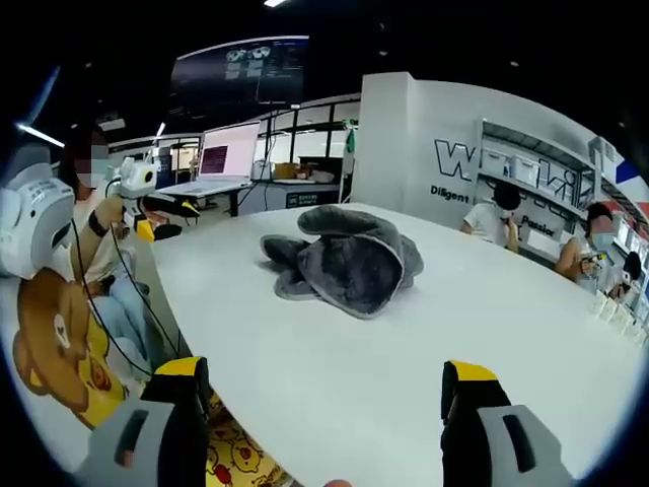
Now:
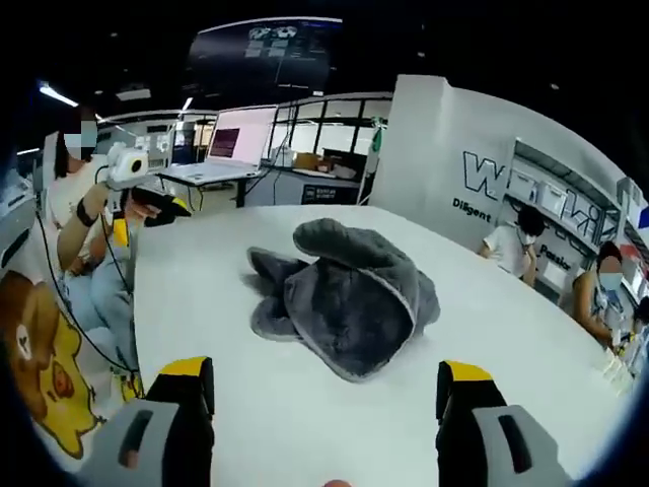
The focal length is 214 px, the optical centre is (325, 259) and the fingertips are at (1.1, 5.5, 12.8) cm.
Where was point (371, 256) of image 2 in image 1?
[361, 223]
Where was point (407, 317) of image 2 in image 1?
[396, 261]
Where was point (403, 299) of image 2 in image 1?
[390, 247]
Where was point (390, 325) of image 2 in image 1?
[385, 271]
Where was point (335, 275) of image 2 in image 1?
[336, 243]
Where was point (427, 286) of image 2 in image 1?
[410, 245]
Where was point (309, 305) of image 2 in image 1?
[320, 269]
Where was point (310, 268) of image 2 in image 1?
[316, 243]
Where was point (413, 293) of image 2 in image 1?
[397, 244]
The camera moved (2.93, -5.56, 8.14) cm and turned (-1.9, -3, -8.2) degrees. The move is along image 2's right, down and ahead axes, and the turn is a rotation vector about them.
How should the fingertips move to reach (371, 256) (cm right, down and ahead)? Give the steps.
Match in image 1: (361, 223)
Lens distortion: small
Corrected for the turn = (361, 223) rotated by (1.9, 3, 8.2) degrees = (378, 222)
Disparity in y = 222 - 256 = -34 px
Pixels from centre = 222 - 259 = -37 px
Depth = (focal length * move down - pixels from centre * move ahead) / disparity = (214 * (-5.56) - (-37) * 8.14) / (-34) = (-1189.84 - (-301.18)) / (-34) = -888.66 / (-34) = 26.1 cm
Right of the camera = (x - centre x) * depth / focal length = (371 - 325) * 26.1 / 214 = 5.6 cm
Down from the camera = (y - centre y) * depth / focal length = (256 - 259) * 26.1 / 214 = -0.4 cm
From the fingertips = (right, down, depth) - fingertips = (5.6, -0.4, 26.1) - (1.1, 5.5, 12.8) = (4.5, -5.9, 13.3) cm
Would the fingertips close on that exact spot? no
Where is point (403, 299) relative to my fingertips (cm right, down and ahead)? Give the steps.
Match in image 1: (390, 247)
Lens distortion: small
Corrected for the turn = (390, 247) rotated by (1.9, 3, 8.2) degrees = (404, 250)
Disparity in y = 250 - 299 = -49 px
Pixels from centre = 250 - 259 = -9 px
Depth = (focal length * move down - pixels from centre * move ahead) / disparity = (214 * (-5.56) - (-9) * 8.14) / (-49) = (-1189.84 - (-73.26)) / (-49) = -1116.58 / (-49) = 22.8 cm
Right of the camera: about 8.9 cm
Down from the camera: about 4.5 cm
From the fingertips = (right, down, depth) - fingertips = (8.9, 4.5, 22.8) - (1.1, 5.5, 12.8) = (7.8, -1.0, 10.0) cm
Would the fingertips close on that exact spot? no
